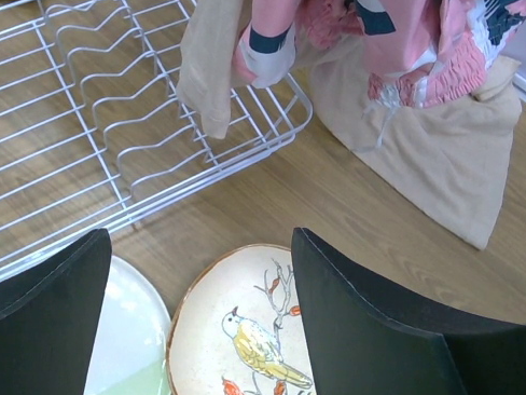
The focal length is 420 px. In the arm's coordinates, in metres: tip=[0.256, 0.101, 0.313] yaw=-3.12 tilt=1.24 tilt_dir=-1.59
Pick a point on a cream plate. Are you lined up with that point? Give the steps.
Cream plate: pixel (125, 391)
Spot straight below the gripper: (181, 307)
Offset right in the picture: about -0.051 m
Offset up in the picture: about -0.074 m
Picture right, in the arm's axes = (cos(yaw), sin(yaw)) = (cos(-3.12), sin(-3.12)) = (-1.000, -0.022)
Picture up, in the arm's axes = (-sin(yaw), cos(yaw)) = (0.022, -1.000)
Move = offset right * picture right + offset up * picture up = -0.051 * (-1.000, -0.022) + (-0.074) * (0.022, -1.000) = (0.049, 0.075) m
Target = tip + move = (0.256, 0.101) + (0.049, 0.075) = (0.305, 0.176) m
Distance to move = sqrt(0.049^2 + 0.075^2) = 0.090 m
Lined up (within 0.02 m)? 0.090 >= 0.02, so no
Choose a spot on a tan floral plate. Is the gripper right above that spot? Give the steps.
Tan floral plate: pixel (236, 357)
Spot straight below the gripper: (181, 307)
Offset right in the picture: about 0.054 m
Offset up in the picture: about -0.046 m
Picture right, in the arm's axes = (cos(yaw), sin(yaw)) = (cos(-3.12), sin(-3.12)) = (-1.000, -0.022)
Picture up, in the arm's axes = (-sin(yaw), cos(yaw)) = (0.022, -1.000)
Move = offset right * picture right + offset up * picture up = 0.054 * (-1.000, -0.022) + (-0.046) * (0.022, -1.000) = (-0.055, 0.045) m
Target = tip + move = (0.256, 0.101) + (-0.055, 0.045) = (0.201, 0.146) m
Distance to move = sqrt((-0.055)^2 + 0.045^2) = 0.071 m
Lined up (within 0.02 m)? 0.071 >= 0.02, so no
